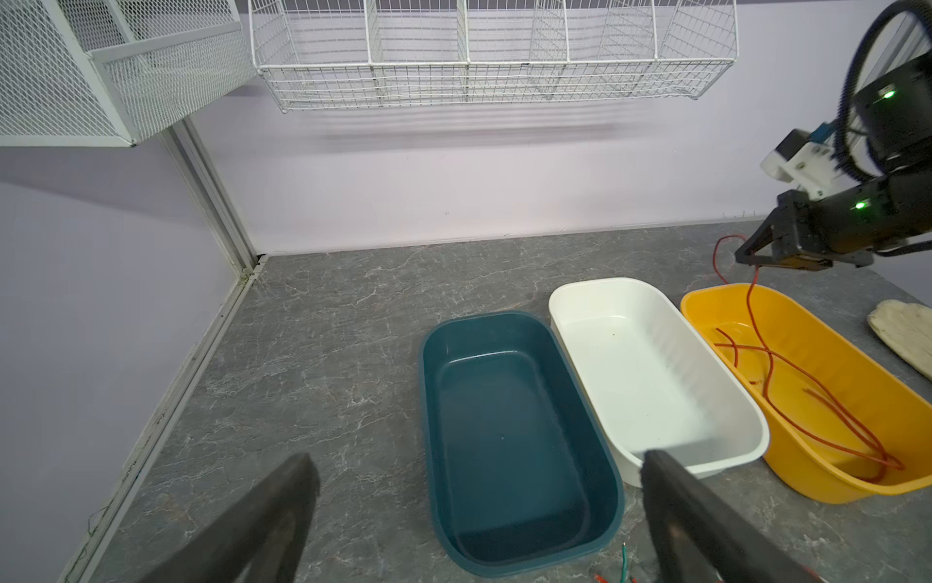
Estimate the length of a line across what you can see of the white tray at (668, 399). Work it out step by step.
Real size ≈ 24.9 cm
Edges: (615, 278), (706, 476)
Size in pixels = √((706 − 615)² + (476 − 278)²) = 218 px
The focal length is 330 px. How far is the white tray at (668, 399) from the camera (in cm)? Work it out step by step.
Depth = focal length × real size / size in pixels = 330 × 24.9 / 218 = 37.7 cm
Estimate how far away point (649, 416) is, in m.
0.389
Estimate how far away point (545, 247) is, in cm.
64.4
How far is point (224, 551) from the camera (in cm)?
6.4
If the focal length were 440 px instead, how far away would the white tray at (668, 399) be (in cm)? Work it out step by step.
Depth = focal length × real size / size in pixels = 440 × 24.9 / 218 = 50.3 cm
